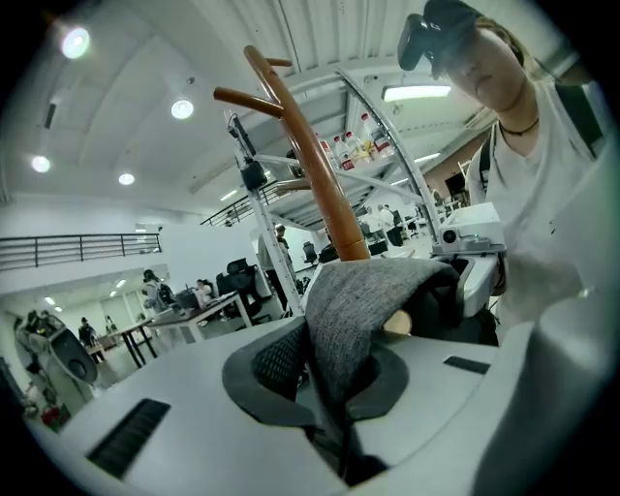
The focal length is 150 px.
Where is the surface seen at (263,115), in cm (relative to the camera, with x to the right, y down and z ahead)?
(-20.7, -60.0, 51.8)

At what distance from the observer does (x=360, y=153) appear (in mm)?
494

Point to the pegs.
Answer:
(246,97)

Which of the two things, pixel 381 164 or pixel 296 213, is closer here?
pixel 381 164

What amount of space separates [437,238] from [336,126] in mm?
841

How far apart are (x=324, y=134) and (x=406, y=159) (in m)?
0.62

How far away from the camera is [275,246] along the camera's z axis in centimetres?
50.0

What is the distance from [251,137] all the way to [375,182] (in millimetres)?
637

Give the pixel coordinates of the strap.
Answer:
[357,301]

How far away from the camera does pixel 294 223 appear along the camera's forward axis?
38.13 inches

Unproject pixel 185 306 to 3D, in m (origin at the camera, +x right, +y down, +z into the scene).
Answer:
(-1.347, 0.650, 1.244)

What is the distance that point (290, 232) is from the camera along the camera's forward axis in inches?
182.81

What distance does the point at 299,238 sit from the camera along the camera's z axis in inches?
181.80

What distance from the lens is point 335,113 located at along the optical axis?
0.64 metres

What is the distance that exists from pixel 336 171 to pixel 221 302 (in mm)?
1575

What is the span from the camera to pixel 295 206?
688mm

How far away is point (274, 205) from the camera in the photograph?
54.1 cm

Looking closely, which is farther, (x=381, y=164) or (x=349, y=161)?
(x=349, y=161)
